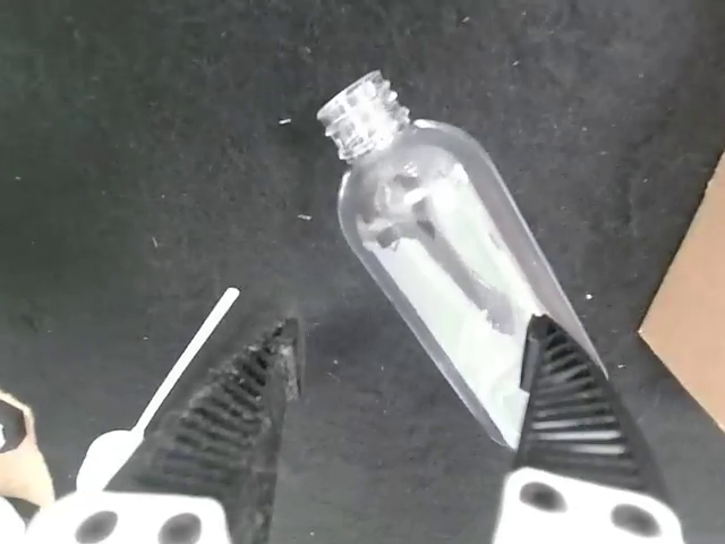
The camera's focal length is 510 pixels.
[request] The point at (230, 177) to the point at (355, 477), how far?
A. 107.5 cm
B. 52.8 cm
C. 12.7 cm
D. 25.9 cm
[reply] C
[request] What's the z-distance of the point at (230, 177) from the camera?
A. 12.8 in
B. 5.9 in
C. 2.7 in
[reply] B
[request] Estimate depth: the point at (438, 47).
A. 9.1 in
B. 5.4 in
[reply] B
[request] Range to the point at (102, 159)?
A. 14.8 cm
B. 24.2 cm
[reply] A
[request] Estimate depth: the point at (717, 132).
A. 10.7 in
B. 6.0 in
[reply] B
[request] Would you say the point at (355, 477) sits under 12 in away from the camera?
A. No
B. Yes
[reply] B
